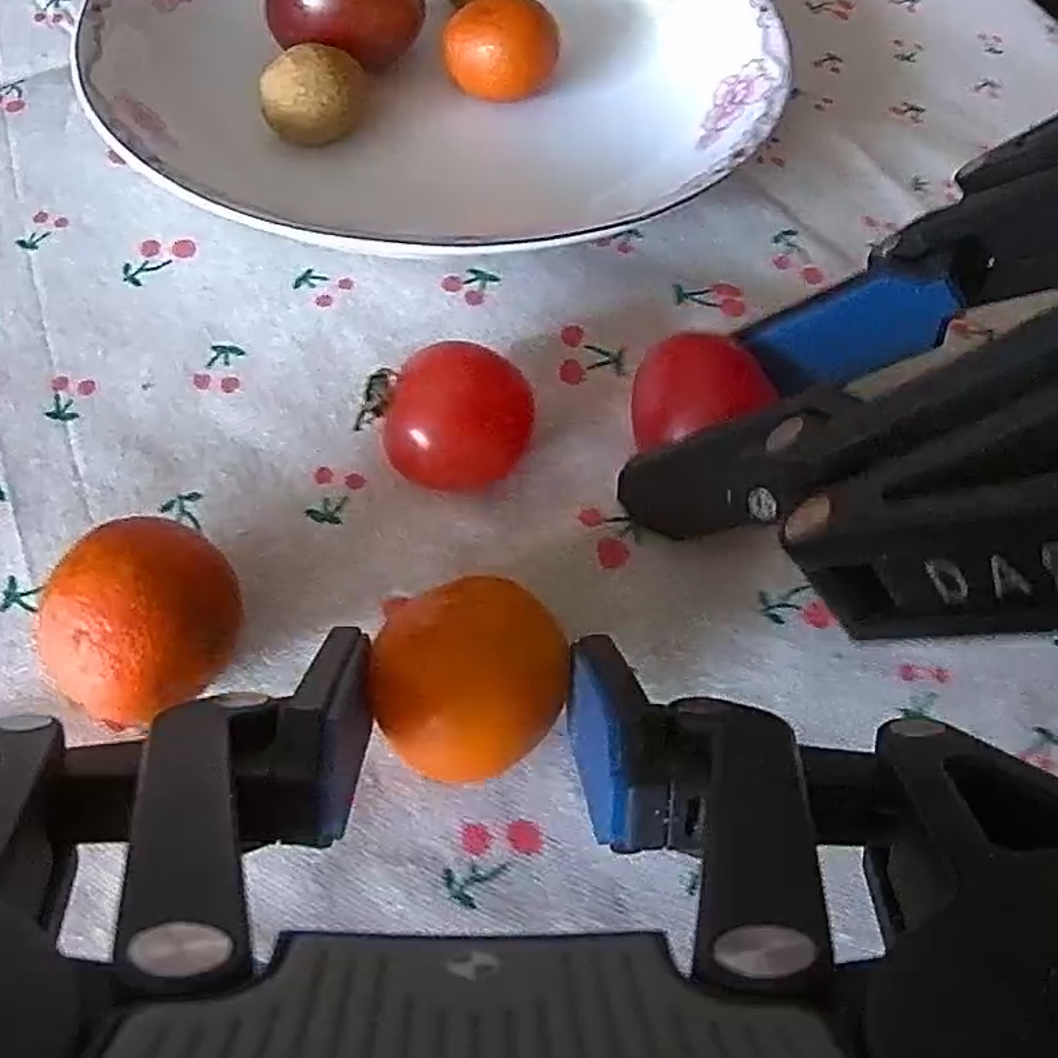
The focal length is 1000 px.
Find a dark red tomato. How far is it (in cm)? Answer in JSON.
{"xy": [460, 416], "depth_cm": 18.2}
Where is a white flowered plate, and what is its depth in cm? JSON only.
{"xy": [675, 54], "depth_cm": 26.2}
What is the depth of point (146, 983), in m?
0.055
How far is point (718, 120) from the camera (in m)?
0.234
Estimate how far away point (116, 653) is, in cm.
14.3
